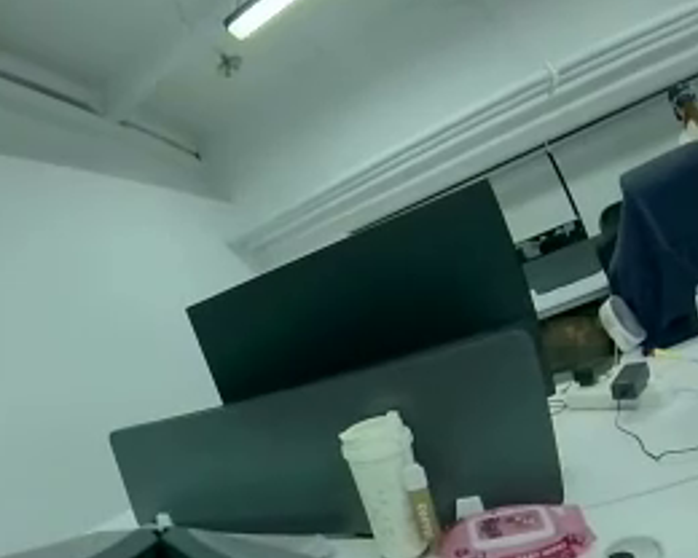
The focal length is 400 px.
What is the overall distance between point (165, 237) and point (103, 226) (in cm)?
54.5

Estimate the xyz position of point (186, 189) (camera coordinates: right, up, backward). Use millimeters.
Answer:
(-1313, 800, -3255)

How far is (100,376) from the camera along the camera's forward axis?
5.256 ft

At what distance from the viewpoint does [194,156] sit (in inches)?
147.66

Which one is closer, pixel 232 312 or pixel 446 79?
pixel 232 312

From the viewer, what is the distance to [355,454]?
49.6 centimetres

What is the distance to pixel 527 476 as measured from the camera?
520 mm

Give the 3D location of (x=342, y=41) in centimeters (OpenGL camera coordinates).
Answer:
(6.5, 193.2, -329.6)

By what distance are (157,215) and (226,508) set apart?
2459 mm

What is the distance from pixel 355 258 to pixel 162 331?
5.869 ft

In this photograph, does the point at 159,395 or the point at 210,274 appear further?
the point at 210,274

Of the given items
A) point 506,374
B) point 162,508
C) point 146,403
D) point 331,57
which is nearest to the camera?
point 506,374

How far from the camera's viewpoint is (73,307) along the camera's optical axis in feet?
5.378

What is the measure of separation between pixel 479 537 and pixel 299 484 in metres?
0.287

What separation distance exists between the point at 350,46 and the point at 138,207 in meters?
2.152

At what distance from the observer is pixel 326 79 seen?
3.355 m

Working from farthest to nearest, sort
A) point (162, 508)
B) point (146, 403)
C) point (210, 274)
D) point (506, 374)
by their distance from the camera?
point (210, 274)
point (146, 403)
point (162, 508)
point (506, 374)

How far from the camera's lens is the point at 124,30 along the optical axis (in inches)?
92.18

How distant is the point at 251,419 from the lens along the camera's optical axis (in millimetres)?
642

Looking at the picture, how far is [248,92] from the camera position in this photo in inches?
135.94

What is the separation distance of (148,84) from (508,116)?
2516 millimetres

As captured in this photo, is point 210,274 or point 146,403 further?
point 210,274

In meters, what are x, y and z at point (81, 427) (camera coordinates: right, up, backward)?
(-1.094, -0.643, -1.385)
